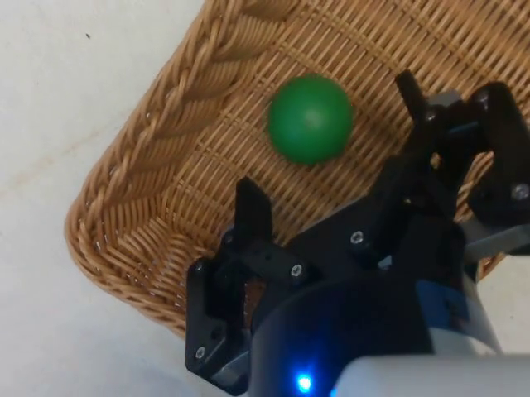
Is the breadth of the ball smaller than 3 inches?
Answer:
Yes
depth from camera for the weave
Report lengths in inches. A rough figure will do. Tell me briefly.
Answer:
11 inches or so.
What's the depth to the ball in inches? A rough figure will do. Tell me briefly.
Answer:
Somewhere near 10 inches.
